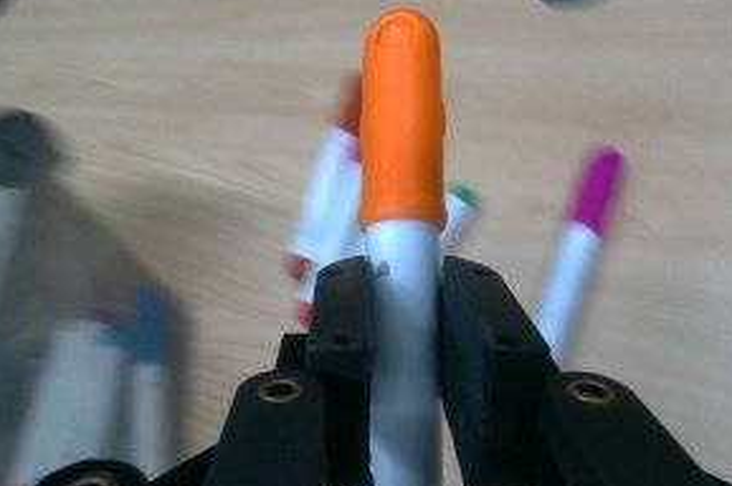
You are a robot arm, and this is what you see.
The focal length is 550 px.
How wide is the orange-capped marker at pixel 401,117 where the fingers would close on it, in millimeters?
Approx. 17 mm
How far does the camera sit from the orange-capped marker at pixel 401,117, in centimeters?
Approx. 10.4 cm
